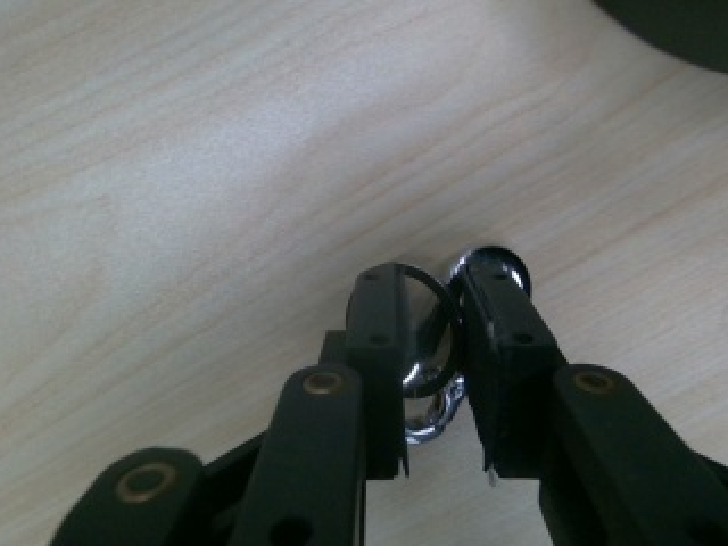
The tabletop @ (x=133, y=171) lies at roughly 10.9 centimeters from the camera.
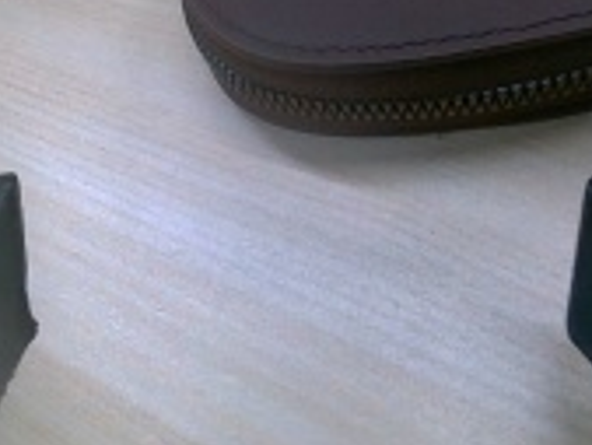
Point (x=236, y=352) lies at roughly 14.1 centimeters from the camera.
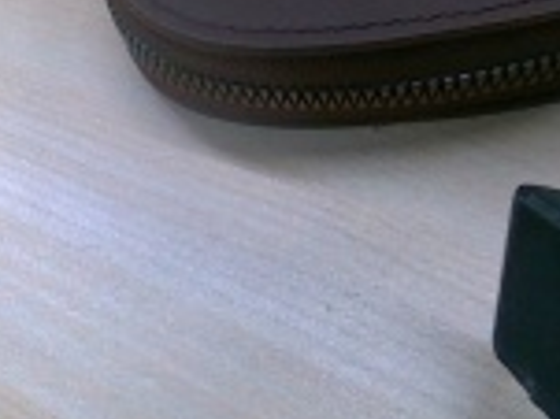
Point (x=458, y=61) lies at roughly 13.3 centimeters from the camera.
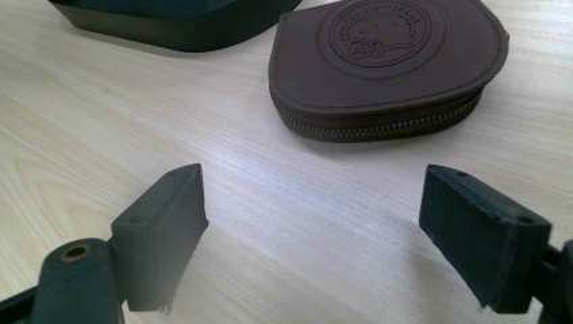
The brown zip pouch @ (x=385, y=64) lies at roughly 13.4 centimeters from the camera.
